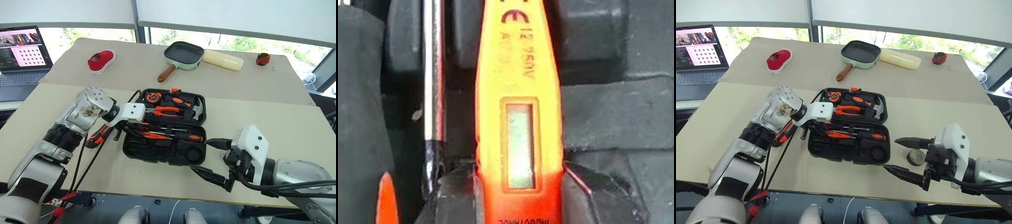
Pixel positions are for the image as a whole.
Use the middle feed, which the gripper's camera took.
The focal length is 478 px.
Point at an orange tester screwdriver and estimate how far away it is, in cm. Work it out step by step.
Location: (520, 142)
Edge pixels: (477, 128), (561, 125)
Size in pixels = sqrt((561 - 477)^2 + (128 - 125)^2) = 84 px
Real size: about 1.6 cm
Distance = focal length * real size / size in pixels = 478 * 1.6 / 84 = 9.1 cm
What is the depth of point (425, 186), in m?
0.101
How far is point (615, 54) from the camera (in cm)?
10.6
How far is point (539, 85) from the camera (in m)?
0.093
